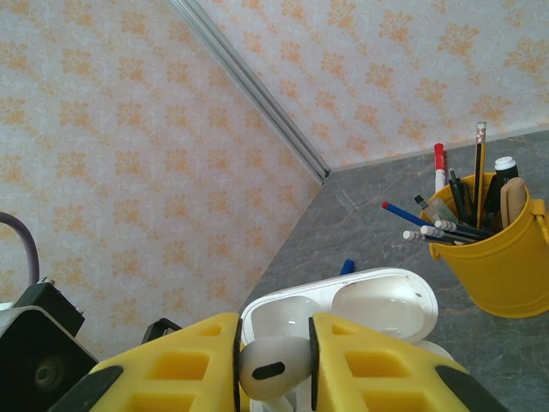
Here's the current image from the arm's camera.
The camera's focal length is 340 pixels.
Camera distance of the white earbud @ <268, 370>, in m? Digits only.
0.08
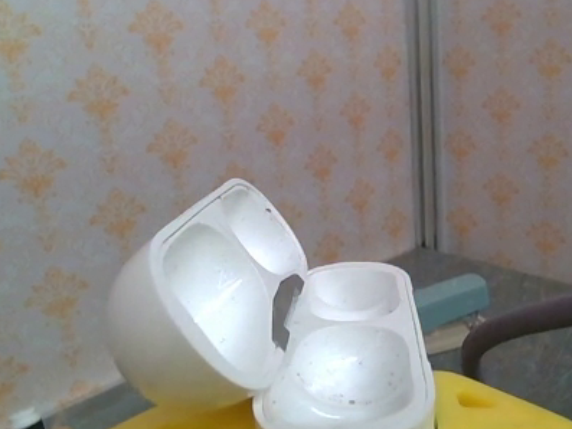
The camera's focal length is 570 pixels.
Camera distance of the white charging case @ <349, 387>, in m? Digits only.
0.07
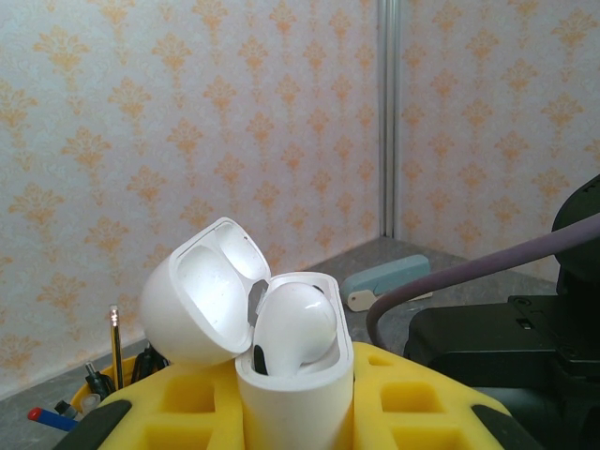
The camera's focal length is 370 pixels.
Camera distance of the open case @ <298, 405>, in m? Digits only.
0.06
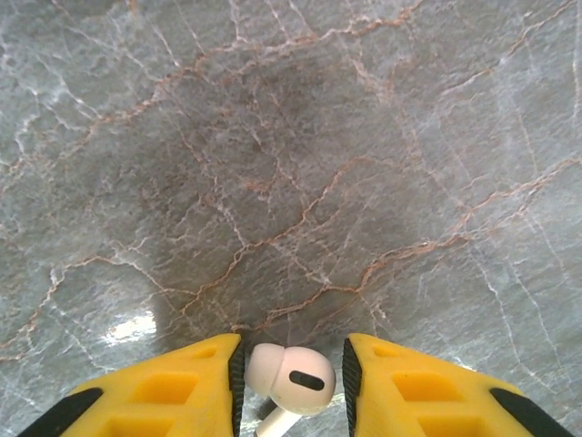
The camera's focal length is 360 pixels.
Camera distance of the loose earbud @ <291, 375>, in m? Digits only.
0.09
